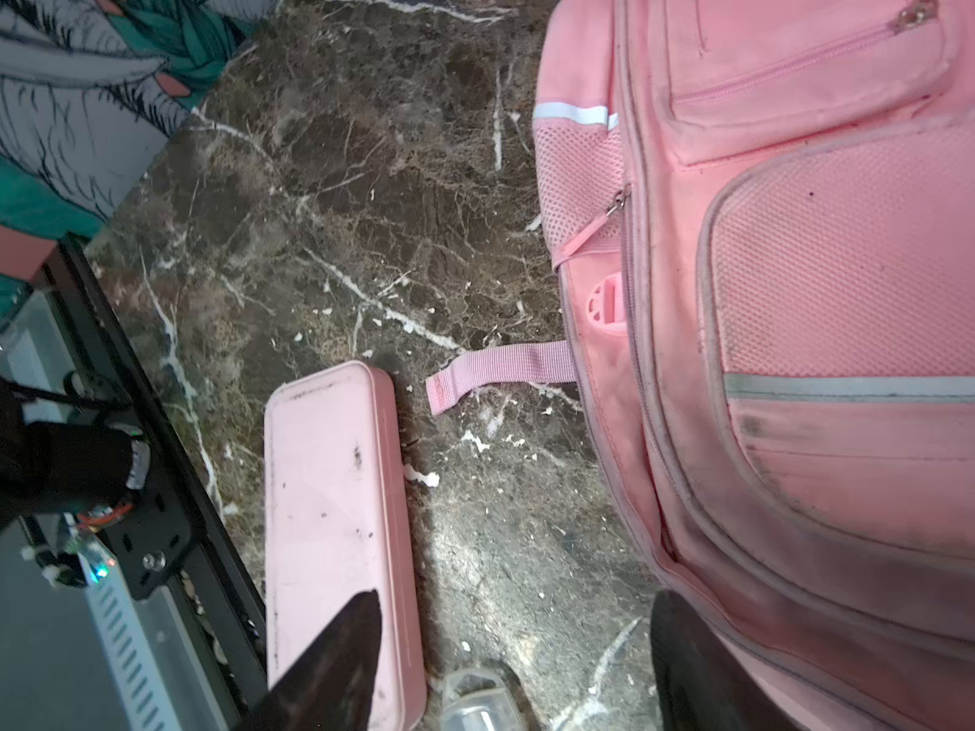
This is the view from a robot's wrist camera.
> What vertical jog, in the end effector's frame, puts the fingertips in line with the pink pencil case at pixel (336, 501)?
down 8.5cm
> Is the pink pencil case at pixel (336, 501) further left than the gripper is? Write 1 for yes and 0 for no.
1
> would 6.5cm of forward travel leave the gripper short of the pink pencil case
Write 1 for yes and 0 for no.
1
